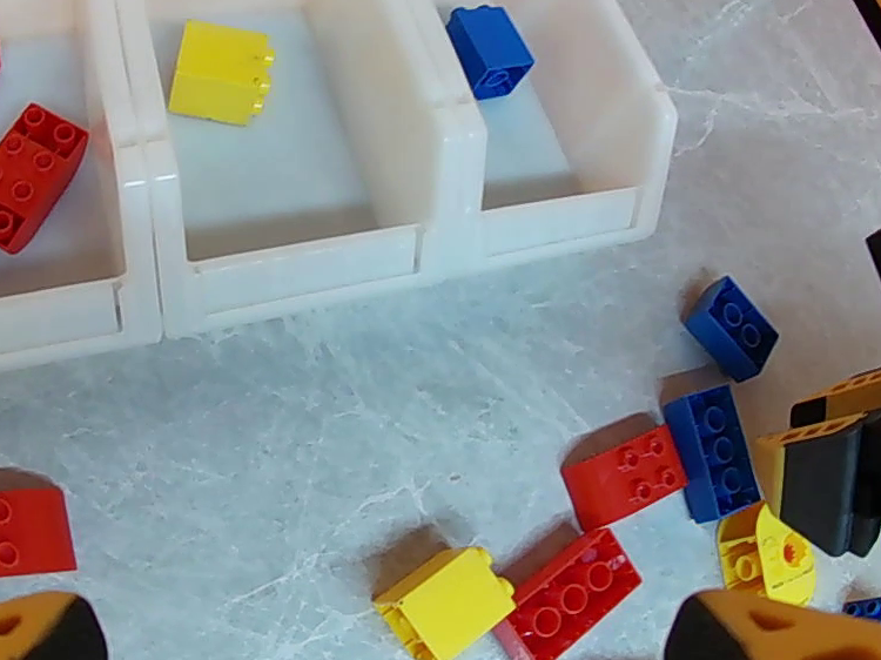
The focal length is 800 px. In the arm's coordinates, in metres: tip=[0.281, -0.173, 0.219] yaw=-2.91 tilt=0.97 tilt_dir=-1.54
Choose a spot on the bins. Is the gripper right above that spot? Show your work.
Bins: at (300, 273)
Going straight down, the gripper lands at: (174, 598)
Gap right in the image ≈ 0.038 m
Gap up in the image ≈ 0.123 m
Image right, in the arm's axes = (cos(yaw), sin(yaw)) = (cos(-2.91), sin(-2.91)) = (-0.973, -0.230)
Image up, in the arm's axes = (-sin(yaw), cos(yaw)) = (0.230, -0.973)
Move = gap right × image right + gap up × image up = 0.038 × (-0.973, -0.230) + 0.123 × (0.230, -0.973) = (-0.009, -0.128) m
Goal = tip + move = (0.281, -0.173) + (-0.009, -0.128) = (0.272, -0.301) m
Length of the move = √((-0.009)² + (-0.128)²) = 0.128 m
Lined up (within 0.02 m)? 0.128 ≥ 0.02, so no
